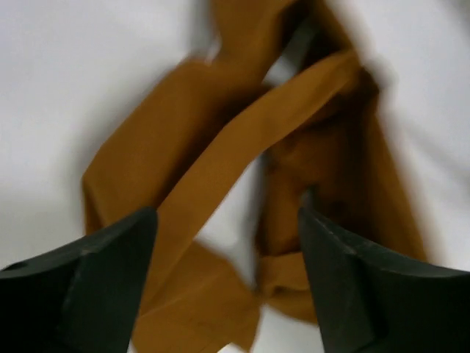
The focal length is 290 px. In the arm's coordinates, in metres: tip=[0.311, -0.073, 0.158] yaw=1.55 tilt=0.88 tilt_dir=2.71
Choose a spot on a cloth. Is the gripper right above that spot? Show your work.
Cloth: pixel (178, 154)
Where the gripper would land: (181, 190)
Gap right in the image: about 0.007 m
Gap up in the image: about 0.028 m
Image right, in the arm's axes = (cos(yaw), sin(yaw)) = (cos(1.55), sin(1.55)) = (0.021, 1.000)
Image up, in the arm's axes = (-sin(yaw), cos(yaw)) = (-1.000, 0.021)
Move = gap right * image right + gap up * image up = 0.007 * (0.021, 1.000) + 0.028 * (-1.000, 0.021) = (-0.028, 0.008) m
Target = tip + move = (0.311, -0.073) + (-0.028, 0.008) = (0.283, -0.065) m
Distance to move = sqrt((-0.028)^2 + 0.008^2) = 0.029 m
Lined up (within 0.02 m)? 0.029 >= 0.02, so no
